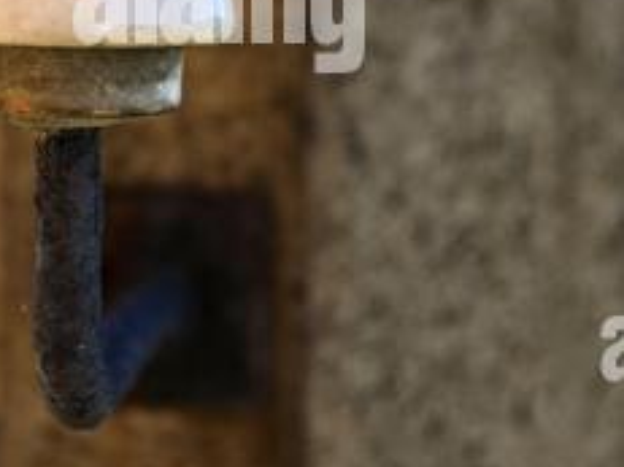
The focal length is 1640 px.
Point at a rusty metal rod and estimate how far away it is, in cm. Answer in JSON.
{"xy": [76, 290], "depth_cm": 30.5}
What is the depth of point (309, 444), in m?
0.399
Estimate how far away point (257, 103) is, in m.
0.404
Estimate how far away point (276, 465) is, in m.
0.402
